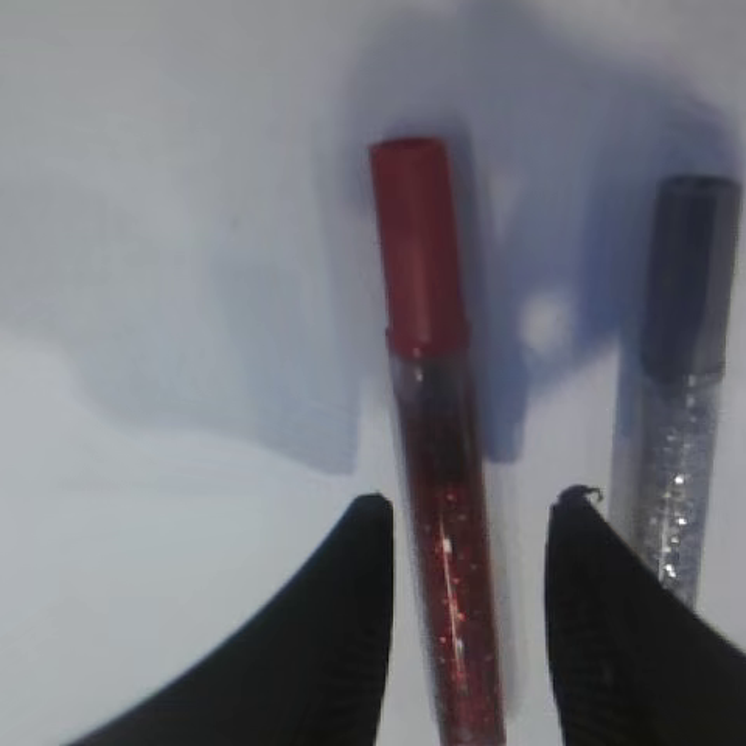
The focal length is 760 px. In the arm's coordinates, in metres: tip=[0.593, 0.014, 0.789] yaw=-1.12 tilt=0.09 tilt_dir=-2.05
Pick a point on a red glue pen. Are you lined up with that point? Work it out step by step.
Red glue pen: at (429, 437)
Spot straight below the gripper: (467, 496)
Offset right in the image ≈ -0.007 m
Offset up in the image ≈ 0.011 m
Image right, in the arm's axes = (cos(yaw), sin(yaw)) = (cos(-1.12), sin(-1.12)) = (0.436, -0.900)
Image up, in the arm's axes = (-sin(yaw), cos(yaw)) = (0.900, 0.436)
Move = offset right · image right + offset up · image up = -0.007 · (0.436, -0.900) + 0.011 · (0.900, 0.436) = (0.007, 0.011) m
New position = tip + move = (0.593, 0.014) + (0.007, 0.011) = (0.600, 0.025) m
Distance to move = √(0.007² + 0.011²) = 0.013 m
Lined up (within 0.02 m)? 0.013 < 0.02, so yes
